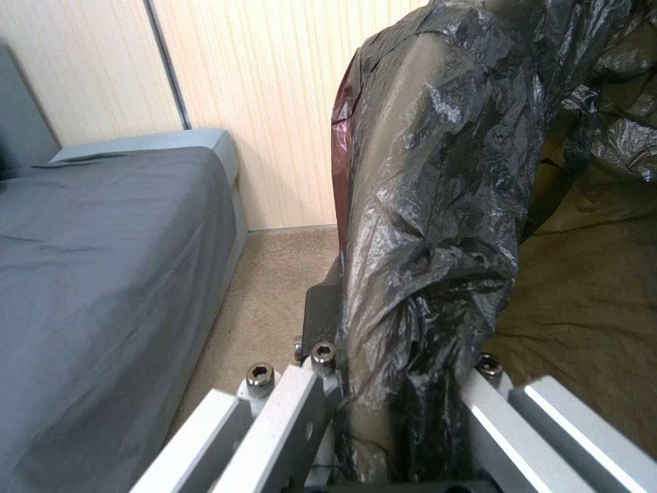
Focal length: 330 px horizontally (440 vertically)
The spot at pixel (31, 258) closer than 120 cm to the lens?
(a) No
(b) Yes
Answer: b
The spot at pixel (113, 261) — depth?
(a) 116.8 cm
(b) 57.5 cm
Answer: b
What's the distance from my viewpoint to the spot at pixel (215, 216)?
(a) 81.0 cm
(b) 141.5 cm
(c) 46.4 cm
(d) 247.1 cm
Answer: a
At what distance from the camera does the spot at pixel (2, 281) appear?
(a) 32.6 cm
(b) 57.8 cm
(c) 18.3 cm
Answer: b
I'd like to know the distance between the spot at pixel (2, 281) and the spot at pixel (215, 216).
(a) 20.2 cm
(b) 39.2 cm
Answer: b
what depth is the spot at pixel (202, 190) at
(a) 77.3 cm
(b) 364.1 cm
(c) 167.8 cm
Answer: a
